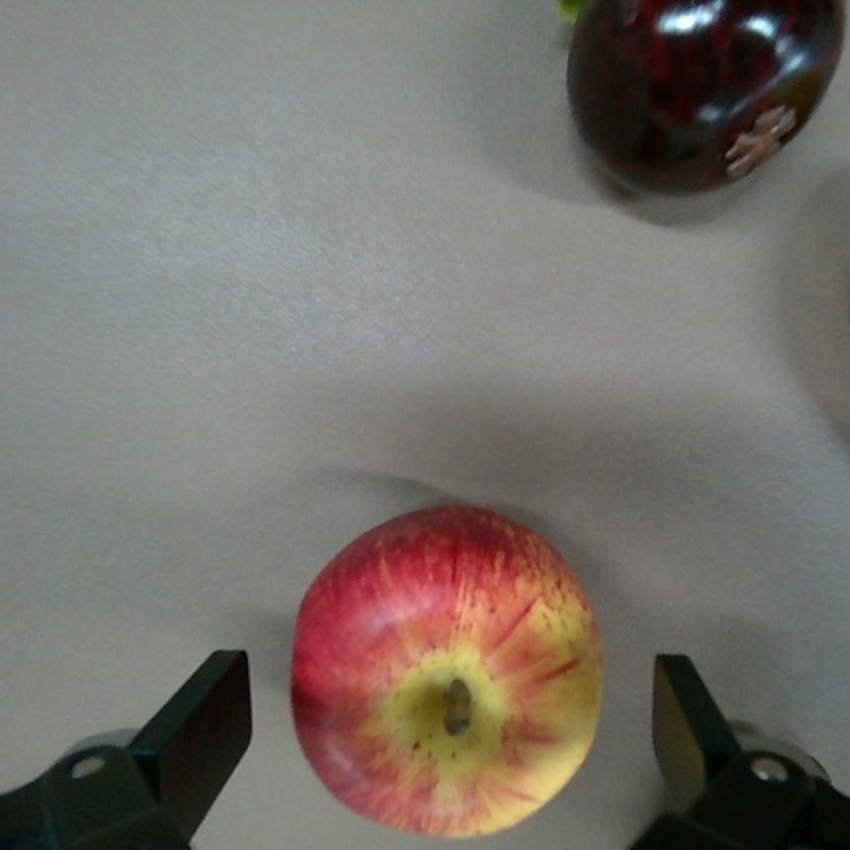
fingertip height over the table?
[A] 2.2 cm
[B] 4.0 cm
[B] 4.0 cm
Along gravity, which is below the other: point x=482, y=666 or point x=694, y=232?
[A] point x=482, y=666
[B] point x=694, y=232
[B] point x=694, y=232
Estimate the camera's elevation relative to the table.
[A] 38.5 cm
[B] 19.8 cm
[B] 19.8 cm
